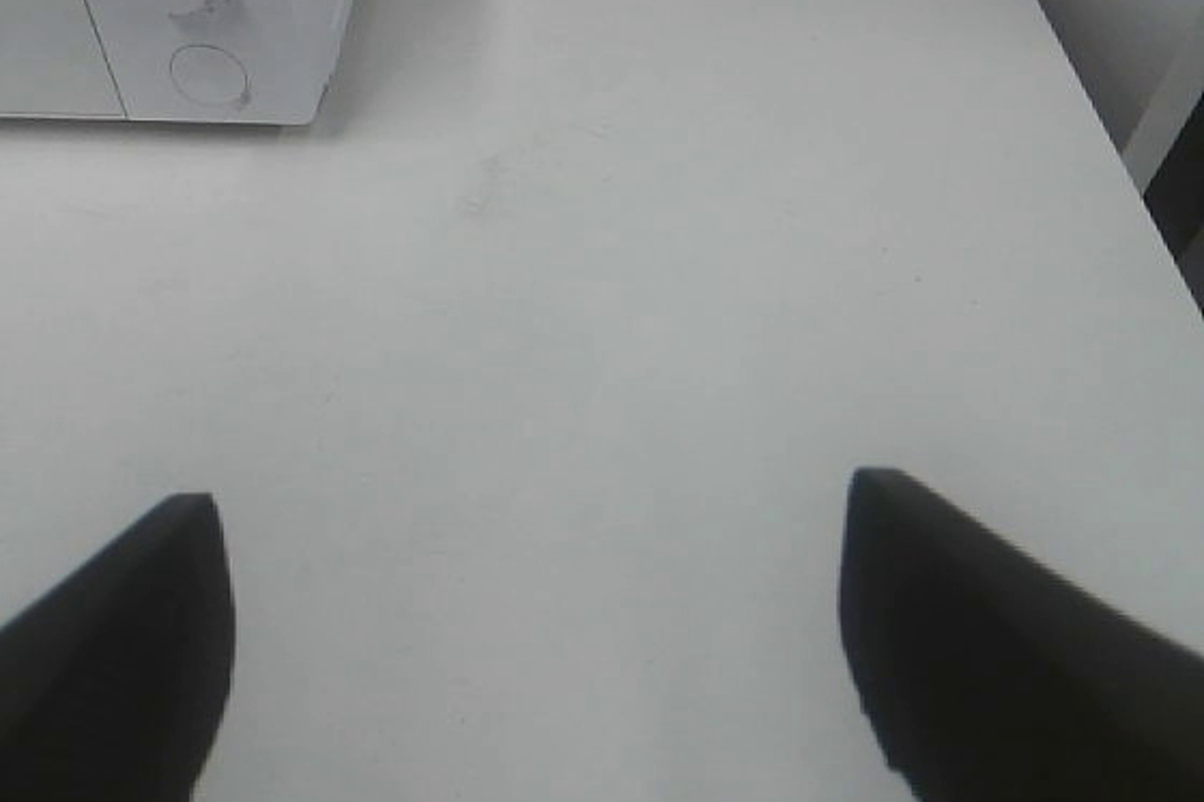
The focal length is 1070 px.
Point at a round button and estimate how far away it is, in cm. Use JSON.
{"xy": [207, 74], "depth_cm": 50.6}
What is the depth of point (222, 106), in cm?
52.0
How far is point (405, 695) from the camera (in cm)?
35.4
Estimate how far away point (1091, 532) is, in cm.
40.4
